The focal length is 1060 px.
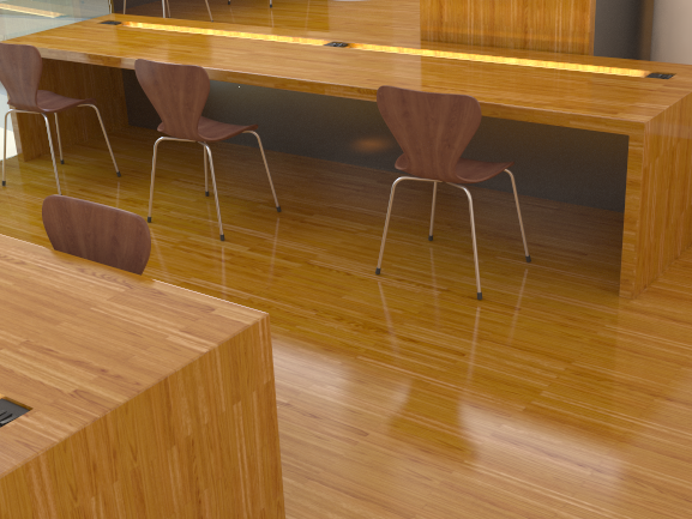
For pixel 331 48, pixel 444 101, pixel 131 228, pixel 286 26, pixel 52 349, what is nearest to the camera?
pixel 52 349

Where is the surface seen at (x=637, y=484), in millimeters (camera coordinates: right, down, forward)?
(703, 546, 2626)

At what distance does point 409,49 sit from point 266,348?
2.50 m

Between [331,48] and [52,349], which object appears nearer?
[52,349]

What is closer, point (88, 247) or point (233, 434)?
point (233, 434)

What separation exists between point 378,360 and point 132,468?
4.56 ft

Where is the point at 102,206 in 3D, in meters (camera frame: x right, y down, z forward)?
(-0.60, -0.13, 2.58)

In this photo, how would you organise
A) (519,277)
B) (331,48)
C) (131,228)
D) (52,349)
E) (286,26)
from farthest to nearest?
(286,26), (331,48), (519,277), (131,228), (52,349)

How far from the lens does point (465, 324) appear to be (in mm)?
3440

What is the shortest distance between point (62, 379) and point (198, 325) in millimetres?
310

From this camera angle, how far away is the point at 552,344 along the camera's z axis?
10.8ft

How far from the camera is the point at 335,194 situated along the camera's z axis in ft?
15.1

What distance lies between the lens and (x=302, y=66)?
4.23 m

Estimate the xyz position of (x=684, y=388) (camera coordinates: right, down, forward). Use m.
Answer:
(0.94, 0.36, 3.03)

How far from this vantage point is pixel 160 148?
537cm

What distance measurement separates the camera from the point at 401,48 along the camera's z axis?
4463 millimetres

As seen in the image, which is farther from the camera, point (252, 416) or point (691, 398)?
point (691, 398)

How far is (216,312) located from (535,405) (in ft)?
3.73

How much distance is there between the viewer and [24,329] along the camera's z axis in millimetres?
2176

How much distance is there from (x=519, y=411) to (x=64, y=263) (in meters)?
1.30

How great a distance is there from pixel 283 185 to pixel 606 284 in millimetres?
1646

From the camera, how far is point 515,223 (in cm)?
422

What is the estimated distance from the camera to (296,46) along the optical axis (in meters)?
4.59
